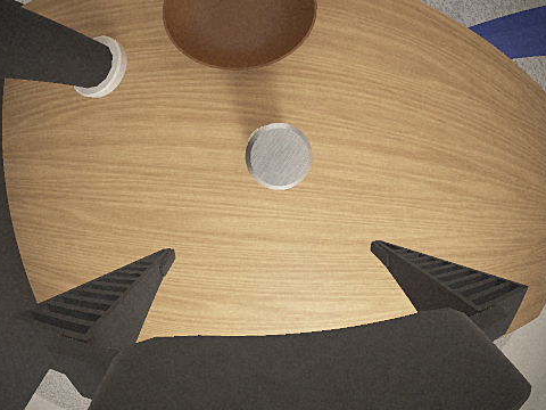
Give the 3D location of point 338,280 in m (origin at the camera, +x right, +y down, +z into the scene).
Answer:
(0.109, 0.124, 0.387)

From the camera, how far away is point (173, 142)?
301mm

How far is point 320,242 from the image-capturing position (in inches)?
14.24

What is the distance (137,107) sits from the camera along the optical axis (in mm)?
281

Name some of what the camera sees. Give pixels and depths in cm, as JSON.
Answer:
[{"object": "can", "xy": [278, 156], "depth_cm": 18.6}, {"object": "bowl", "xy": [238, 30], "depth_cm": 26.0}]

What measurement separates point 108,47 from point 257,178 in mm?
281

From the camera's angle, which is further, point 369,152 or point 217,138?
point 369,152

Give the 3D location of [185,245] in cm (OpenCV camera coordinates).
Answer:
(-12.7, 6.0, 34.5)

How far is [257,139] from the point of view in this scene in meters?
0.181

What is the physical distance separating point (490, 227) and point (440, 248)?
0.164 m

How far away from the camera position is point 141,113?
28.4cm

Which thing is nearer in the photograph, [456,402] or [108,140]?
[456,402]

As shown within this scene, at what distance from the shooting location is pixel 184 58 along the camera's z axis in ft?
0.881

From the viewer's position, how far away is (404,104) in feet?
1.018

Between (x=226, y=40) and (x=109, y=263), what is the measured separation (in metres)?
0.385

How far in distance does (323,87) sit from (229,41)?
136 millimetres

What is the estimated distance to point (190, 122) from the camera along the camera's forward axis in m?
0.295

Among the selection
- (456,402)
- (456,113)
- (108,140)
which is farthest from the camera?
(456,113)
